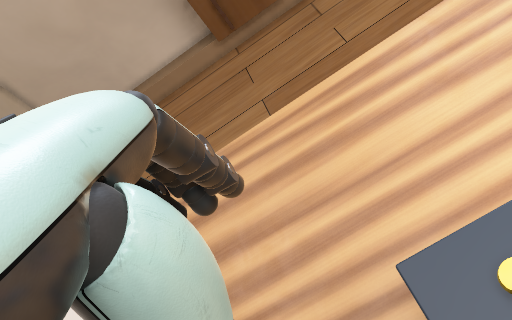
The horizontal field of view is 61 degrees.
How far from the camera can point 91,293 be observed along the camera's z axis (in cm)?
8.4

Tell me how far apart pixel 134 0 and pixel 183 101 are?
0.493m

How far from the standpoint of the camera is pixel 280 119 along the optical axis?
1.907 ft

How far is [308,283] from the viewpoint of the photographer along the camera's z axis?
1.418ft

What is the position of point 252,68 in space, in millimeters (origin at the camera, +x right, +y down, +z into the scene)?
(-16, -411, 1960)

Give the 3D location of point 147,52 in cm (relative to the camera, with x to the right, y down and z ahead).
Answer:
(-52.1, -51.6, 209.5)

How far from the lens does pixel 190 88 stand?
2128 millimetres

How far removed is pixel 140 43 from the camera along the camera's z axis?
2055 millimetres

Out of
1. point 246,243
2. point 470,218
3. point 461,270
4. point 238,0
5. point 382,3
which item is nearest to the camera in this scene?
point 461,270

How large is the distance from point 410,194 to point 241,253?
19.4cm

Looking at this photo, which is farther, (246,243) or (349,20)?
(349,20)

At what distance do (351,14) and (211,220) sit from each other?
4.961 feet

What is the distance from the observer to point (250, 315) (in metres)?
0.445

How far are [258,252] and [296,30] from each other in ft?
5.337

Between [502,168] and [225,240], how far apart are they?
299 mm

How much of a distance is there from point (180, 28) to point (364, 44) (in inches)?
34.70

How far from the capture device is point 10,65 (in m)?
1.953

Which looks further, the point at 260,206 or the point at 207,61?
the point at 207,61

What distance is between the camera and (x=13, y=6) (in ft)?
5.896

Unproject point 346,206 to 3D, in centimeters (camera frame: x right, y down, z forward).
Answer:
(9.5, 4.9, 45.8)

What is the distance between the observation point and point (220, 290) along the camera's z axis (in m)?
0.101

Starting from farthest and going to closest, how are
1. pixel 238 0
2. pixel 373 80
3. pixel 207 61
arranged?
pixel 207 61
pixel 238 0
pixel 373 80

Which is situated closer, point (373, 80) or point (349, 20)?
point (373, 80)
